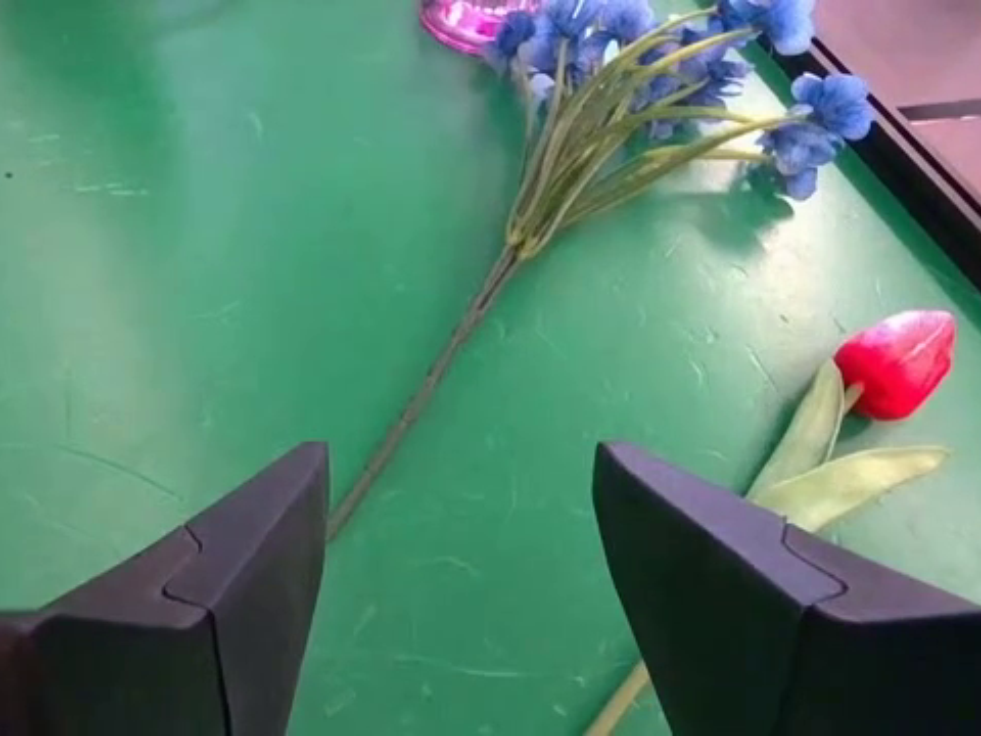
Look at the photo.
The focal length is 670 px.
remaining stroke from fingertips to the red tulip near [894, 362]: 0.117 meters.
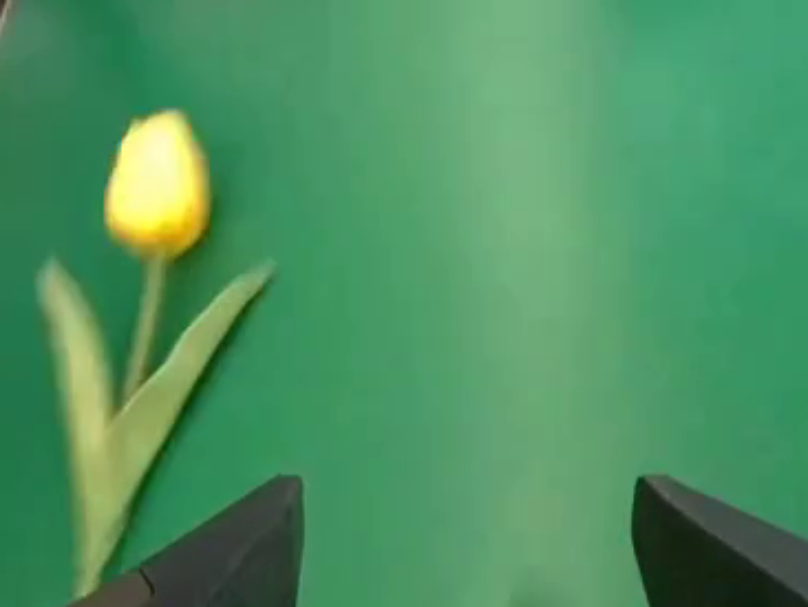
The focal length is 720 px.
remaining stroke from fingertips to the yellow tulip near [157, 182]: 0.172 meters.
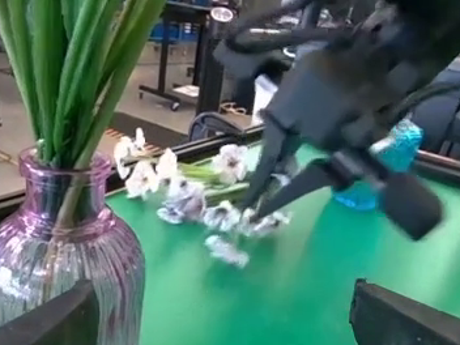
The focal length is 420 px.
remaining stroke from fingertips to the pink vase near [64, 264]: 0.027 meters.
